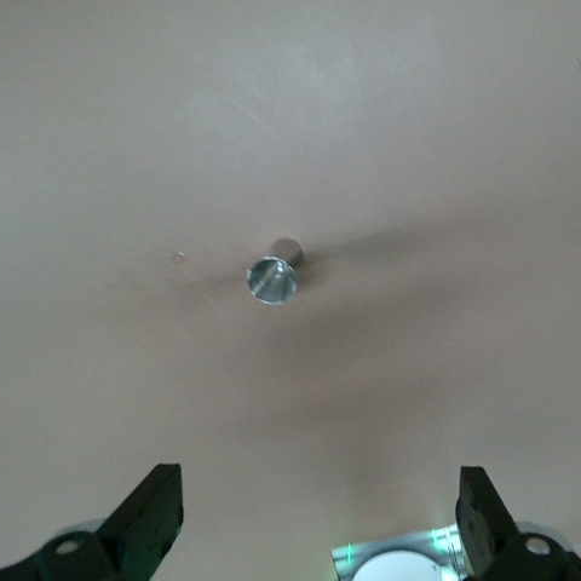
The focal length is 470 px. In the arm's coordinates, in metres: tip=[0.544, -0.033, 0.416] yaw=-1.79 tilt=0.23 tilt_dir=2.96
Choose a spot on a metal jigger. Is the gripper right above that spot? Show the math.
Metal jigger: at (271, 279)
Where the gripper would land: (340, 236)
Offset right in the image ≈ -0.067 m
Offset up in the image ≈ -0.018 m
Image right, in the arm's axes = (cos(yaw), sin(yaw)) = (cos(-1.79), sin(-1.79)) = (-0.217, -0.976)
Image up, in the arm's axes = (-sin(yaw), cos(yaw)) = (0.976, -0.217)
Move = offset right × image right + offset up × image up = -0.067 × (-0.217, -0.976) + (-0.018) × (0.976, -0.217) = (-0.003, 0.069) m
Target = tip + move = (0.544, -0.033) + (-0.003, 0.069) = (0.541, 0.036) m
Distance to move = √((-0.003)² + 0.069²) = 0.069 m
Lined up (within 0.02 m)? 0.069 ≥ 0.02, so no
